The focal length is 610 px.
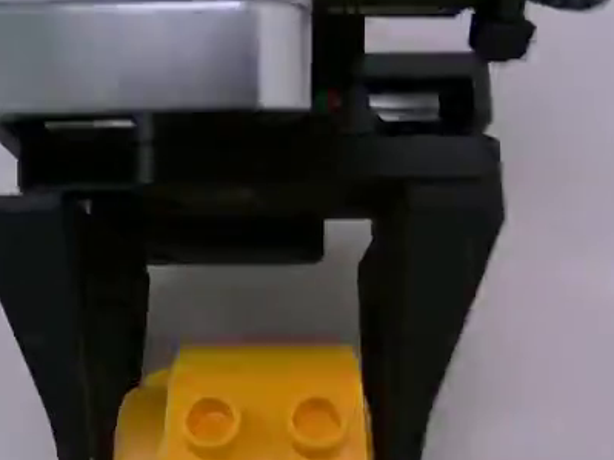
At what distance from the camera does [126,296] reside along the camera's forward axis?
5.68 inches

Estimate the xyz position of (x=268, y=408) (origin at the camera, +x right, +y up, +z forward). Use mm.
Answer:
(-6, -29, 95)

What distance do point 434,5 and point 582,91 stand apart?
20.0 cm

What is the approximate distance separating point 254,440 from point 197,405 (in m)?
0.011

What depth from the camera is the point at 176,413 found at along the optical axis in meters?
0.094

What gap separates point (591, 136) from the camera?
250mm

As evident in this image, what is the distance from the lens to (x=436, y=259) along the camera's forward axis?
4.54 inches

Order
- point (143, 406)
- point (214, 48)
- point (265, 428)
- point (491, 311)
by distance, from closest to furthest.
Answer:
point (214, 48)
point (265, 428)
point (143, 406)
point (491, 311)

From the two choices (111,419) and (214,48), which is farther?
(111,419)

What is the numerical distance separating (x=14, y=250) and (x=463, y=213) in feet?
0.277

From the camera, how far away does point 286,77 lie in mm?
63

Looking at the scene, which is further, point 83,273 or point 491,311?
point 491,311

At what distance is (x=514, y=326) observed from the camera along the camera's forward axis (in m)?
0.186

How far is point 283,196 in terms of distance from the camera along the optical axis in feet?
0.397

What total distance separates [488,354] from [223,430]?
4.26 inches

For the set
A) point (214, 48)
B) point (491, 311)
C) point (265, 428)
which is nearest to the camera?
point (214, 48)

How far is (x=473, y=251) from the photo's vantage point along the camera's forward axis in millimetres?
116

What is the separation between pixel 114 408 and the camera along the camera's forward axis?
12.8cm

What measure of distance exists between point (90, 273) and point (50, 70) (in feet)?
0.214

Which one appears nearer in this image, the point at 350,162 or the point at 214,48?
the point at 214,48

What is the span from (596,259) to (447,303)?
0.113 m

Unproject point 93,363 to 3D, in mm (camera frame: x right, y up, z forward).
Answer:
(-43, -27, 117)

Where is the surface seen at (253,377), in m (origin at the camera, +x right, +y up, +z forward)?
(-0.009, -0.025, 0.100)
